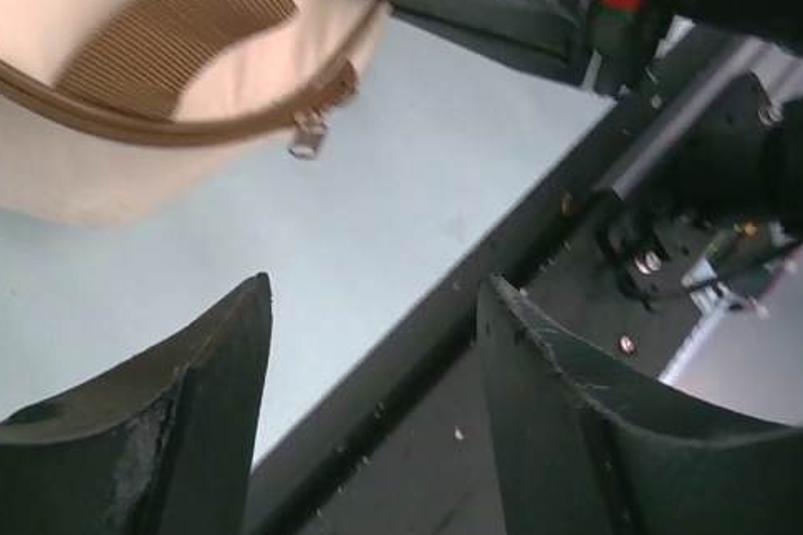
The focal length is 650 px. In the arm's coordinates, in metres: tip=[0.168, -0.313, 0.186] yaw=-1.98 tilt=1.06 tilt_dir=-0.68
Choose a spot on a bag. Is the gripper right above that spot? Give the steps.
Bag: at (85, 14)
Where the gripper would land: (214, 294)
Gap right in the image ≈ -0.063 m
Gap up in the image ≈ 0.063 m
Image right, in the arm's axes = (cos(yaw), sin(yaw)) = (cos(-1.98), sin(-1.98)) = (-0.398, -0.917)
Image up, in the arm's axes = (-sin(yaw), cos(yaw)) = (0.917, -0.398)
Move = gap right × image right + gap up × image up = -0.063 × (-0.398, -0.917) + 0.063 × (0.917, -0.398) = (0.083, 0.033) m
Target = tip + move = (0.168, -0.313) + (0.083, 0.033) = (0.251, -0.280) m
Distance to move = √(0.083² + 0.033²) = 0.089 m
Lined up (within 0.02 m)? 0.089 ≥ 0.02, so no
